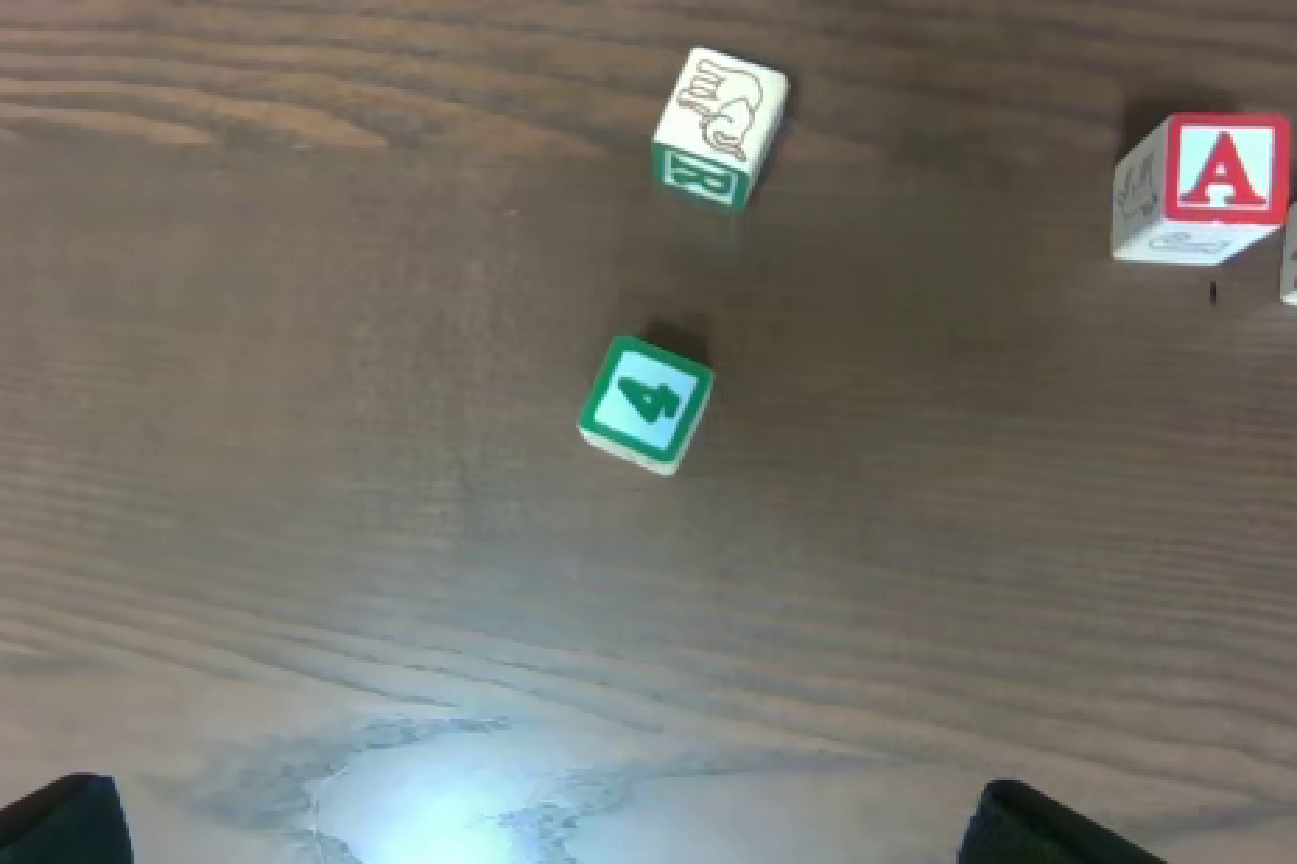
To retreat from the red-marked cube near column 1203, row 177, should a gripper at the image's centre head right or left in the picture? left
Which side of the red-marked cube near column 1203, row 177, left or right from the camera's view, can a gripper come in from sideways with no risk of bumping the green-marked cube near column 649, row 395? right
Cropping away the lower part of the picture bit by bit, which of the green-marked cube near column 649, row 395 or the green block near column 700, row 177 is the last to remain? the green block
